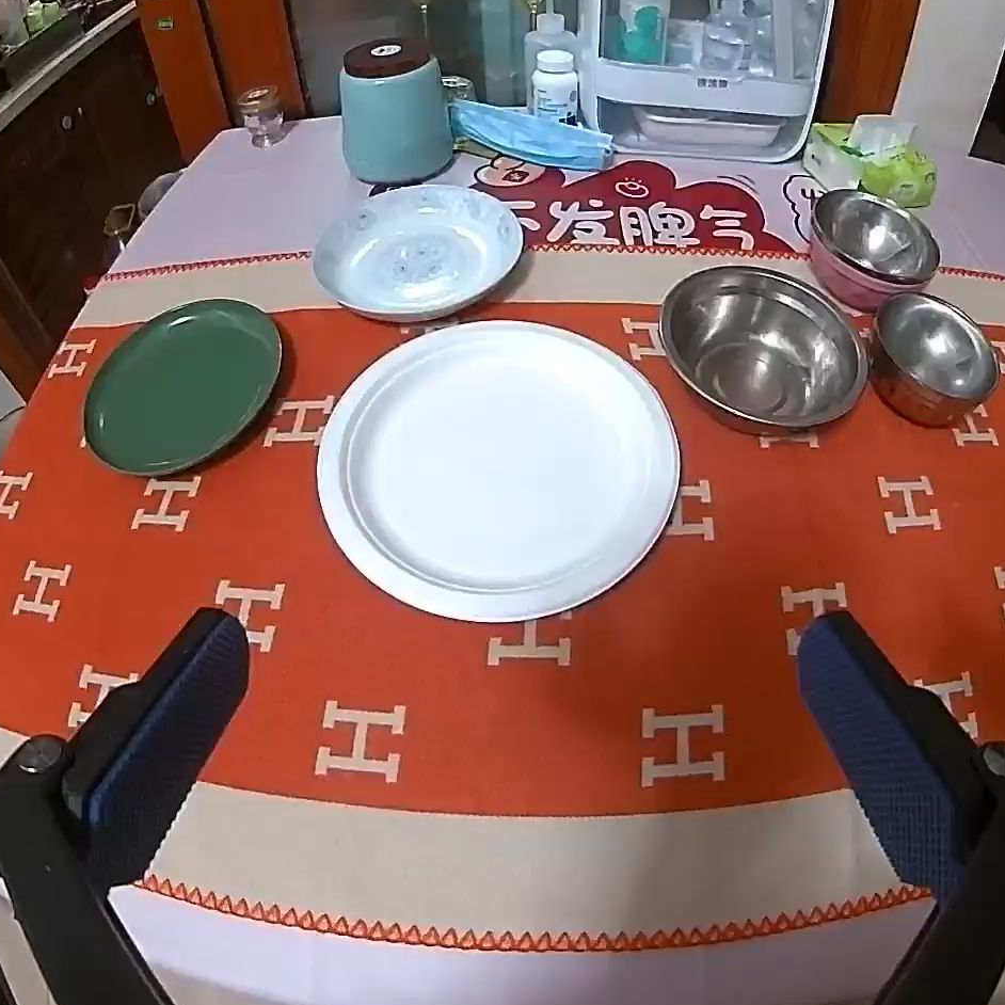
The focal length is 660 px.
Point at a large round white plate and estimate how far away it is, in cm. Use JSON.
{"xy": [499, 472], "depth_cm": 42.1}
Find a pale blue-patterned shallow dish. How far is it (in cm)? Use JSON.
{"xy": [415, 251], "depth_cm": 55.8}
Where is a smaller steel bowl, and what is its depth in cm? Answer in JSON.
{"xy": [935, 361], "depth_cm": 43.6}
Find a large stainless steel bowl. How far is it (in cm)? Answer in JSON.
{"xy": [762, 361], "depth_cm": 47.8}
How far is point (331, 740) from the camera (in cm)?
32.1
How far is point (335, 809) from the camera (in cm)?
29.7
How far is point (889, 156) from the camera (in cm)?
59.0
